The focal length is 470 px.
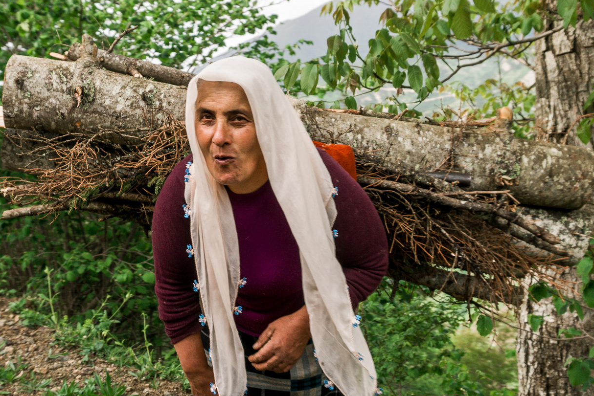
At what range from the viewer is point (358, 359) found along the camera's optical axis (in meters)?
1.74

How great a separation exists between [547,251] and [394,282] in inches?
30.1

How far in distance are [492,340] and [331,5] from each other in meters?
2.33

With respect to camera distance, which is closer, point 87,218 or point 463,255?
point 463,255

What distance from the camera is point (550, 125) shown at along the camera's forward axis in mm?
3730

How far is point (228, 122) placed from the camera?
1.55m

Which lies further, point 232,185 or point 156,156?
point 156,156

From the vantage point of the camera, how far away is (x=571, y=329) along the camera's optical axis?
280 centimetres

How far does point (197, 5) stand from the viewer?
474 cm

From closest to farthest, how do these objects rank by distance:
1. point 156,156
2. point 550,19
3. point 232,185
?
1. point 232,185
2. point 156,156
3. point 550,19

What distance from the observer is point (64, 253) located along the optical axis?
382 cm

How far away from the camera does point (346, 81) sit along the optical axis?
3.16 metres

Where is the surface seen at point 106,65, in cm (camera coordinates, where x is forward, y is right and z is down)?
(256, -105, -72)

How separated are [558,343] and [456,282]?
70.9 inches

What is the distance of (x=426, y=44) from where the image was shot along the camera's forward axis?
2.93 metres

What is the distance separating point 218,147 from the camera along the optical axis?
1537 millimetres

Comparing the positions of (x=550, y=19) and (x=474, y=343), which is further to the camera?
(x=474, y=343)

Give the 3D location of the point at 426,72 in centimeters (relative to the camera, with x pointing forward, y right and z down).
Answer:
(276, 70, -68)

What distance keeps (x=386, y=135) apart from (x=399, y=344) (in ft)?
9.91

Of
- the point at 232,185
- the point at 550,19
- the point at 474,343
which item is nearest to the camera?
the point at 232,185

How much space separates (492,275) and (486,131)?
74cm

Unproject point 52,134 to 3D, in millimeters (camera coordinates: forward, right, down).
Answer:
(2501, -1344, -351)

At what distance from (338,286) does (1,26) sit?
3.88 m
